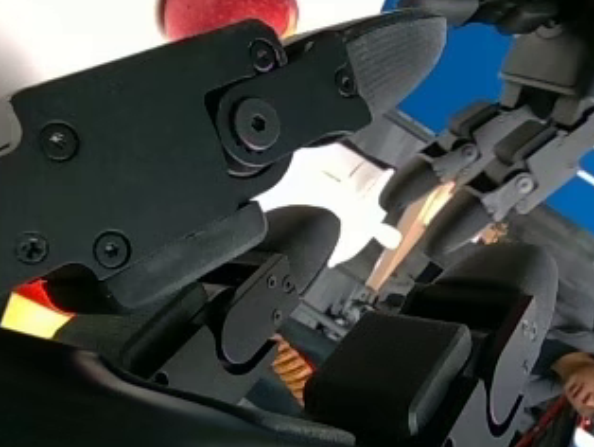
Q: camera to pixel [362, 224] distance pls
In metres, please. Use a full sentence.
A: Pixel [362, 224] lies at roughly 0.589 metres from the camera.
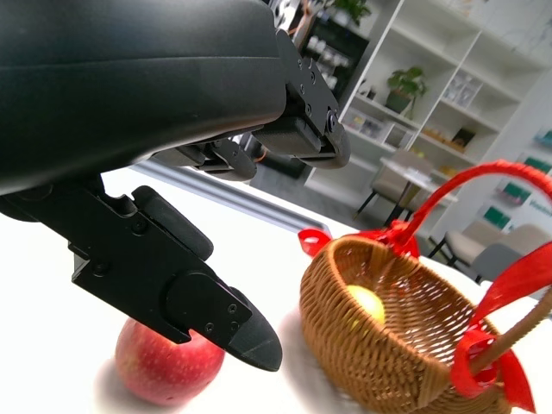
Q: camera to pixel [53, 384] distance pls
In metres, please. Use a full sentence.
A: Pixel [53, 384] lies at roughly 0.206 metres from the camera.
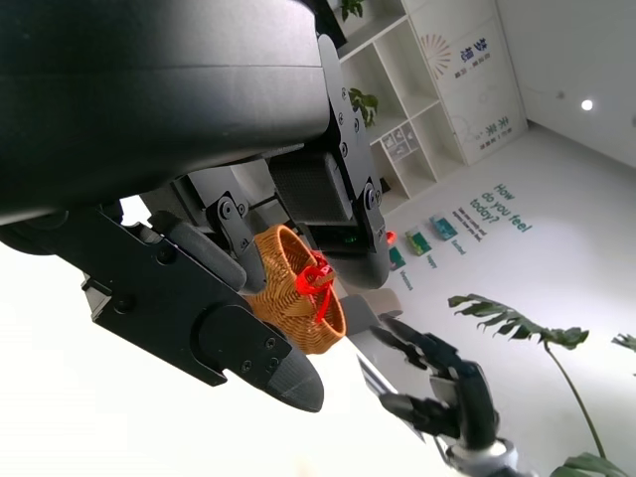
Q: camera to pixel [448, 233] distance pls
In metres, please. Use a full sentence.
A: Pixel [448, 233] lies at roughly 3.707 metres from the camera.
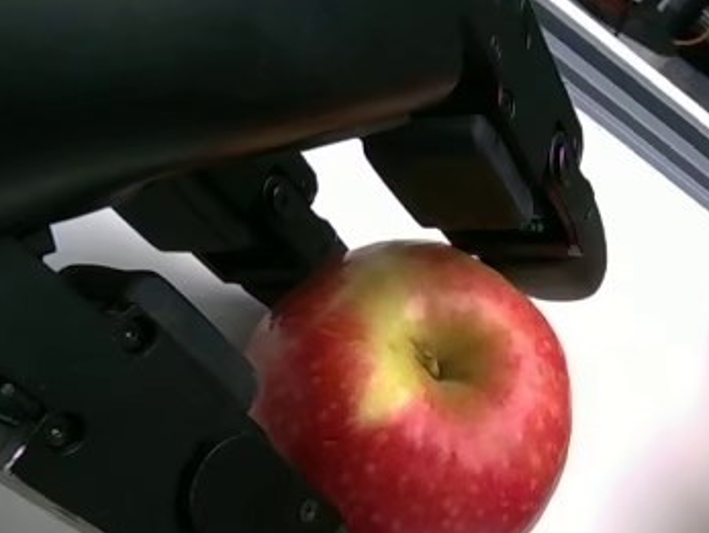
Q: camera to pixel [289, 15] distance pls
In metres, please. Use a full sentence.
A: Pixel [289, 15] lies at roughly 0.075 metres from the camera.
